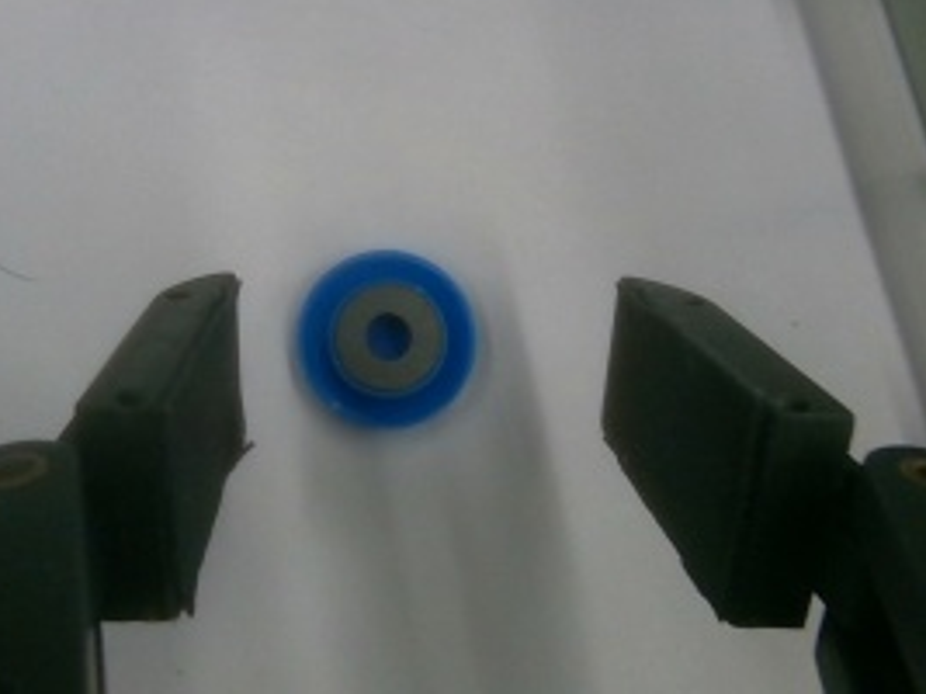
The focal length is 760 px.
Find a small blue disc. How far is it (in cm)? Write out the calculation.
Pixel: (386, 331)
Opposite edges: (299, 338), (476, 338)
Span in pixels = 476 − 299 = 177 px
Real span ≈ 3.0 cm
Depth = focal length × real span ÷ span in pixels = 760 × 3.0 ÷ 177 = 12.9 cm
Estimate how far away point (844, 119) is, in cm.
14.1
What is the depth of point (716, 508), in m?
0.075
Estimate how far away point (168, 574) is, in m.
0.068
